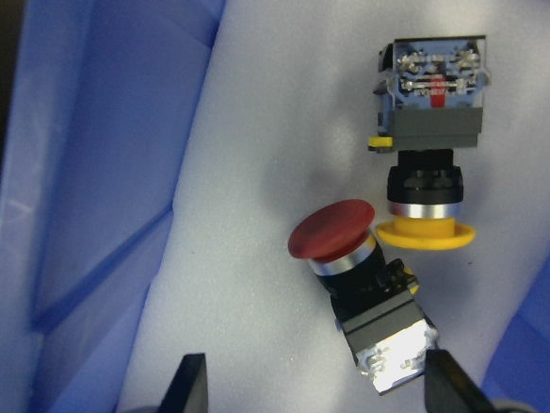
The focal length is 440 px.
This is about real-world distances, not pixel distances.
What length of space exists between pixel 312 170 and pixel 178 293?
0.284 ft

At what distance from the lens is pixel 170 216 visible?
19.7 cm

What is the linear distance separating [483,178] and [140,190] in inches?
5.77

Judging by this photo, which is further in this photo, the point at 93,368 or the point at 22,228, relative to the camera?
the point at 93,368

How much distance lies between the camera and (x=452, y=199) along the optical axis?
0.16 metres

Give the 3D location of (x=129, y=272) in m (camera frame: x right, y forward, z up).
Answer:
(-0.051, 0.156, -0.023)

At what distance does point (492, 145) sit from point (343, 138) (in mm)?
66

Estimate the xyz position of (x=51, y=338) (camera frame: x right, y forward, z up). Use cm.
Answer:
(-5.1, 10.0, -3.0)

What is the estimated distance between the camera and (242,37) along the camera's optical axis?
183 mm

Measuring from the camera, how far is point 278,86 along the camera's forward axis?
0.19 metres

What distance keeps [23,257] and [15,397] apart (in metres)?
0.03

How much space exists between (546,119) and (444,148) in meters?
0.06

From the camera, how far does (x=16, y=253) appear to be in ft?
0.29

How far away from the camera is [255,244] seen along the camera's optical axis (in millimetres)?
204

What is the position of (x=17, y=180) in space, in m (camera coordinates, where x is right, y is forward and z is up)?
(-0.050, 0.086, 0.005)

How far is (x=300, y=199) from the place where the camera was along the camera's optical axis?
0.20 metres

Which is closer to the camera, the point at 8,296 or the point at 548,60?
the point at 8,296

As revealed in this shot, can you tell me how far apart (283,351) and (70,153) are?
0.16 metres

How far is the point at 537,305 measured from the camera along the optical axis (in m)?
0.20

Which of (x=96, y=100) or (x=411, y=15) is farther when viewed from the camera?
(x=411, y=15)

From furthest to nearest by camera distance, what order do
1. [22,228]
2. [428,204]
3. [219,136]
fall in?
[219,136], [428,204], [22,228]

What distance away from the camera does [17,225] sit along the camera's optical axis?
88mm

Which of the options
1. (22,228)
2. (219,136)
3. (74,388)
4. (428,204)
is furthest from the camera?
(219,136)
